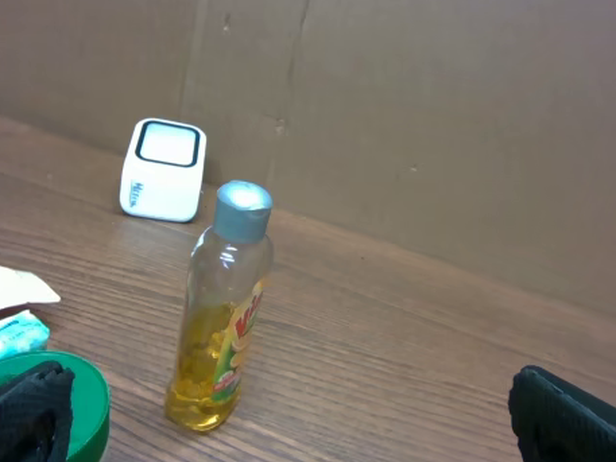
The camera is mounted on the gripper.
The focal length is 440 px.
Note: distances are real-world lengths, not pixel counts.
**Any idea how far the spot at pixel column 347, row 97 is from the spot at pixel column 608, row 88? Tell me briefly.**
About 0.309 meters, straight-line.

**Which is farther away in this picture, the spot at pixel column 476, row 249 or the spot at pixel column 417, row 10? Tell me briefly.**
The spot at pixel column 476, row 249, it's more distant.

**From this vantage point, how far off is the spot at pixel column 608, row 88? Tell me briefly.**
About 0.511 meters from the camera.

